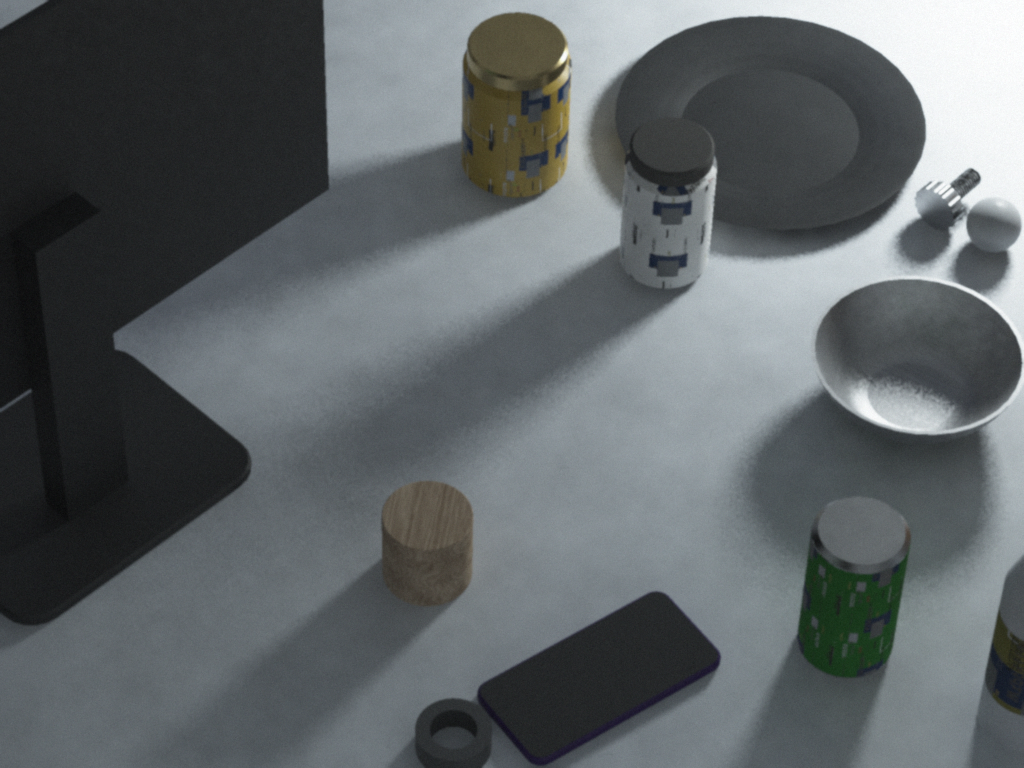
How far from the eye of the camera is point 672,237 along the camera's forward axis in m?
2.445

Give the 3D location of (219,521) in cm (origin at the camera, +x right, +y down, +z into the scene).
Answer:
(-20.7, 9.7, 233.1)

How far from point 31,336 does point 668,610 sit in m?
0.475

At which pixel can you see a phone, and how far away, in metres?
[598,677], 2.234 metres

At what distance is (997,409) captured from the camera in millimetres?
2373

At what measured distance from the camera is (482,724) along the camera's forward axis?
219.3 centimetres

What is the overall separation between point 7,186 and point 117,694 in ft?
1.193

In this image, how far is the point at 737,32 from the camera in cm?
267.0

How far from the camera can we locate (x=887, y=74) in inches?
103.88

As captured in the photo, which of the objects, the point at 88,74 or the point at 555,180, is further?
the point at 555,180

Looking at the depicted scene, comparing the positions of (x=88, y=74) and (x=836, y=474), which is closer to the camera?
(x=88, y=74)

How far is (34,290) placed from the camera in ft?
7.044

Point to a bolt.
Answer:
(945, 199)

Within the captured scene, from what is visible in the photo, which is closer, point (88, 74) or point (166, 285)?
point (88, 74)

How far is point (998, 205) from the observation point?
2.499 metres

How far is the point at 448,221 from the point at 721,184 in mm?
216

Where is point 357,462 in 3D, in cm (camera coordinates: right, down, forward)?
(-11.1, 5.7, 237.0)

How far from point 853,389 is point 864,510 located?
24.4 cm

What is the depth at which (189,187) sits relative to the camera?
224.7 centimetres
